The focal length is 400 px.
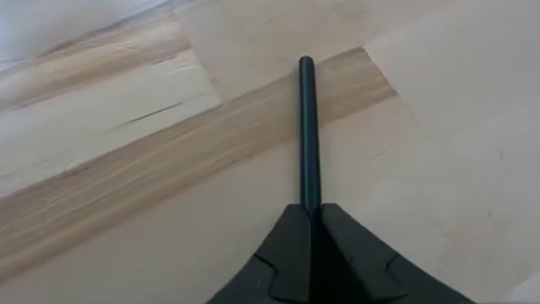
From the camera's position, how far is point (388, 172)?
0.102 m

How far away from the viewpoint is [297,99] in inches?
4.29

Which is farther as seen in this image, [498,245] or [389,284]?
[498,245]

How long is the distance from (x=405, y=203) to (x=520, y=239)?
0.095ft

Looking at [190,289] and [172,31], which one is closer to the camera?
[190,289]

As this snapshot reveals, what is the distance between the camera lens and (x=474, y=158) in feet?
0.338

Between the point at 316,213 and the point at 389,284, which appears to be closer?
the point at 389,284

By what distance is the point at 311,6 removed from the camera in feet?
0.394

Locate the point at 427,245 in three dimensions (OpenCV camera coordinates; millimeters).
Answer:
(38, 23, 95)

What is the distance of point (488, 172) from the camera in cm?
10.2

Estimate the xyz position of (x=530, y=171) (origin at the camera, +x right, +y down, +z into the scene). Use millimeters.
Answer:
(68, 5, 102)

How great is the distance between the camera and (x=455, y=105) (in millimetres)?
108

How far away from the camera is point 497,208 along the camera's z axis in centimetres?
9.8

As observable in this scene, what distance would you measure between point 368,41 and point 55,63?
8.9 cm

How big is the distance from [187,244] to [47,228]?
1.35 inches

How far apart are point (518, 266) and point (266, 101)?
7.5 cm

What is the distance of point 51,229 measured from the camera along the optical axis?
0.096 meters

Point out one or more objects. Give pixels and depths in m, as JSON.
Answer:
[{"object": "brush", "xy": [308, 137], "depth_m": 0.104}]
